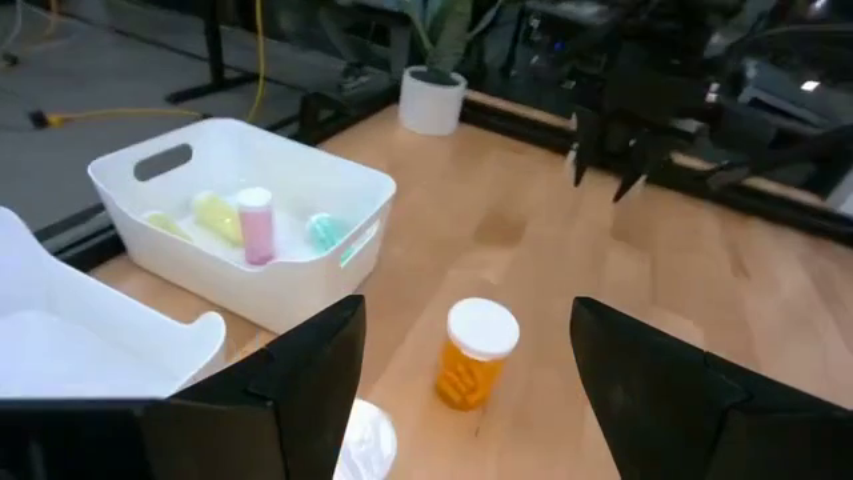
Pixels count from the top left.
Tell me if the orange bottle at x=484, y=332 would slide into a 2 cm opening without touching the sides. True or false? False
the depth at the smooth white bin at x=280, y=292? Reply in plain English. Maybe 28.0 cm.
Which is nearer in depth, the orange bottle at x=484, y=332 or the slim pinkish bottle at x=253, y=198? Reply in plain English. The orange bottle is nearer the lens.
